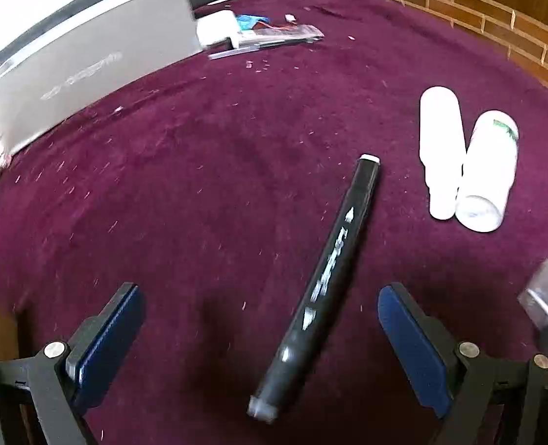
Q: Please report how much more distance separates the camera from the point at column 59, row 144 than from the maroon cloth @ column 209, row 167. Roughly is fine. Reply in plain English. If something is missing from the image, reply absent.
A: The camera's distance to the point at column 59, row 144 is greater than its distance to the maroon cloth @ column 209, row 167 by 6 cm.
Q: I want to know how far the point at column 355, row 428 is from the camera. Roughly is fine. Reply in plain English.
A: From the look of it, the point at column 355, row 428 is 10 cm from the camera.
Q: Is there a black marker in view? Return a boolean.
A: true
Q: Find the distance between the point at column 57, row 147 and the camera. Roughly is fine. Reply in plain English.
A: From the look of it, the point at column 57, row 147 is 25 cm from the camera.
